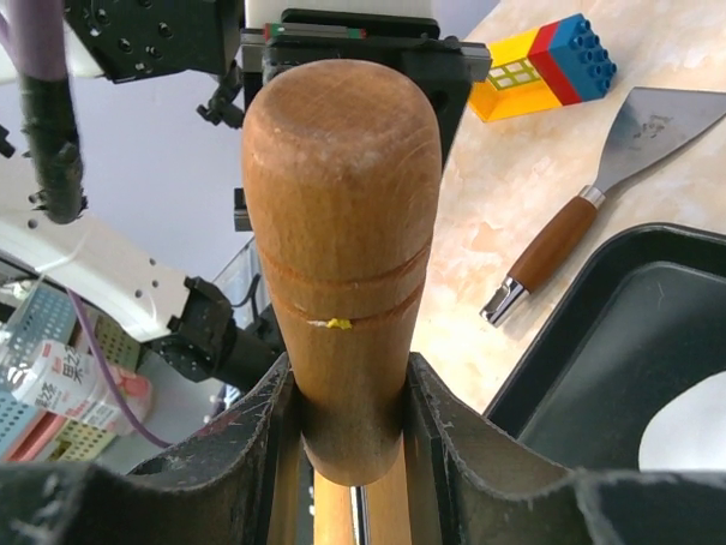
how wide would u say the rolling pin is
0.028 metres.
For the log: distance between the black tray seen at (690, 303) and the rolling pin seen at (340, 125)?
(A) 0.302 metres (B) 0.167 metres
A
From the camera's point of view, is the black tray or the scraper farther away?
(A) the black tray (B) the scraper
B
Guess how far the rolling pin is from the lens.
(A) 0.070 metres (B) 0.040 metres
A
